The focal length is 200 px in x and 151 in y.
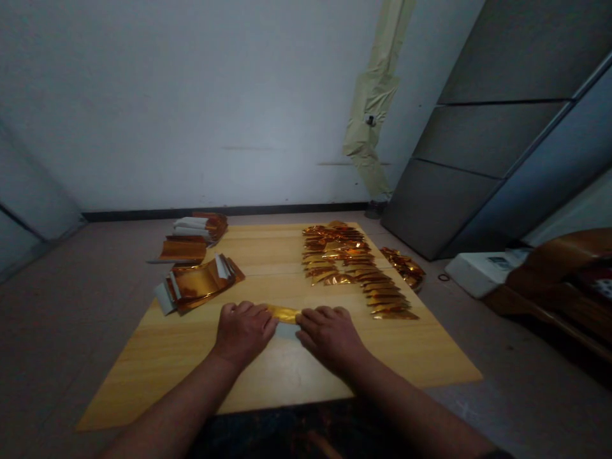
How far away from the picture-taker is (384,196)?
6.233 feet

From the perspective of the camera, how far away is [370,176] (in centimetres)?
174.6

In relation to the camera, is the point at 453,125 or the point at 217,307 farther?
the point at 453,125

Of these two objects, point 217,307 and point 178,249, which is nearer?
point 217,307

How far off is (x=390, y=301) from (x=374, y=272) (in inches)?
4.00

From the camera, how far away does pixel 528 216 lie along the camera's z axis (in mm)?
1174

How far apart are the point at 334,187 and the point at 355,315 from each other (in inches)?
58.27

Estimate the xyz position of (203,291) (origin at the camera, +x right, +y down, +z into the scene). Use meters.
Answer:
(-0.226, 0.181, 0.437)

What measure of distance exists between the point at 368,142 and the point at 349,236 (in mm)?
1214

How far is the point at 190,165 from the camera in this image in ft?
4.695

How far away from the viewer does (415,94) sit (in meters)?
1.294

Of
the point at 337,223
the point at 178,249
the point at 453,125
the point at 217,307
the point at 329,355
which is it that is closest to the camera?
the point at 329,355

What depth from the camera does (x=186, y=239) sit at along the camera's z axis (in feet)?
1.958

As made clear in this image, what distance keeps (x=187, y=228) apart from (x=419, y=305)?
65.1 centimetres

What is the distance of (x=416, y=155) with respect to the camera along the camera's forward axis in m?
1.222

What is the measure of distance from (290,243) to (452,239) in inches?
40.96

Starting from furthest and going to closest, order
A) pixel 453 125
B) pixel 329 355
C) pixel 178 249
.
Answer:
pixel 453 125, pixel 178 249, pixel 329 355

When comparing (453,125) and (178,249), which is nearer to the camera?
(178,249)

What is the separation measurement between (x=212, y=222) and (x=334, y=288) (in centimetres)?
45.7

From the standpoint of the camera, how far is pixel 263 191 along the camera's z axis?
1664 millimetres

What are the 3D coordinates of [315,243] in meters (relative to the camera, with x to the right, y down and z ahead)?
(0.029, 0.059, 0.632)

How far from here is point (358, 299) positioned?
46.6 centimetres

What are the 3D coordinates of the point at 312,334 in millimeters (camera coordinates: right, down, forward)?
(12, 243, 357)
